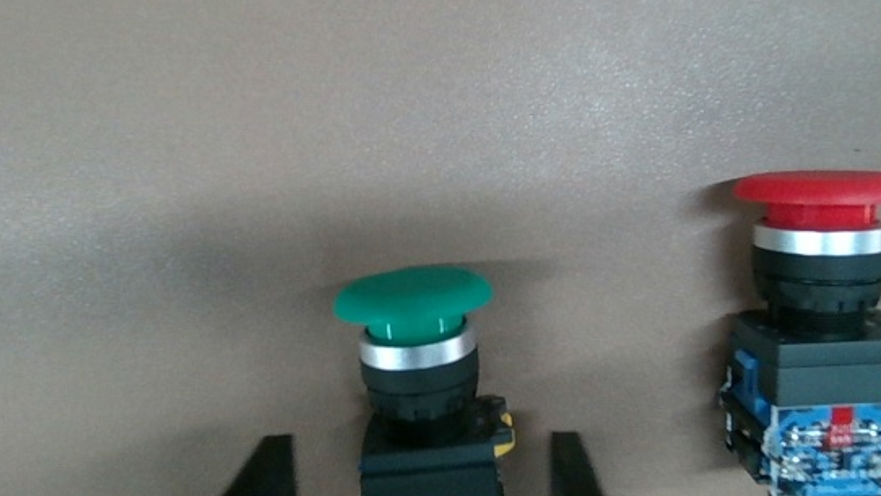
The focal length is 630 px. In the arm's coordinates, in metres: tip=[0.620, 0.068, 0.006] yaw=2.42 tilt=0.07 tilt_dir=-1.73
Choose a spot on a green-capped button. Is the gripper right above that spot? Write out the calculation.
Green-capped button: at (416, 373)
Where the gripper would land: (420, 459)
Gap right in the picture: about 0.000 m
Gap up in the picture: about 0.028 m
Picture right, in the arm's axes = (cos(yaw), sin(yaw)) = (cos(2.42), sin(2.42)) = (-0.751, 0.661)
Picture up, in the arm's axes = (-sin(yaw), cos(yaw)) = (-0.661, -0.751)
Move = gap right * picture right + gap up * picture up = 0.000 * (-0.751, 0.661) + 0.028 * (-0.661, -0.751) = (-0.019, -0.021) m
Target = tip + move = (0.620, 0.068) + (-0.019, -0.021) = (0.601, 0.047) m
Distance to move = sqrt((-0.019)^2 + (-0.021)^2) = 0.028 m
Lined up (within 0.02 m)? 0.028 >= 0.02, so no
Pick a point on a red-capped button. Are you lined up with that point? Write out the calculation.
Red-capped button: at (824, 327)
Where the gripper would land: (420, 459)
Gap right in the picture: about 0.095 m
Gap up in the picture: about 0.037 m
Picture right, in the arm's axes = (cos(yaw), sin(yaw)) = (cos(2.42), sin(2.42)) = (-0.751, 0.661)
Picture up, in the arm's axes = (-sin(yaw), cos(yaw)) = (-0.661, -0.751)
Move = gap right * picture right + gap up * picture up = 0.095 * (-0.751, 0.661) + 0.037 * (-0.661, -0.751) = (-0.096, 0.035) m
Target = tip + move = (0.620, 0.068) + (-0.096, 0.035) = (0.524, 0.103) m
Distance to move = sqrt((-0.096)^2 + 0.035^2) = 0.102 m
Lined up (within 0.02 m)? 0.102 >= 0.02, so no
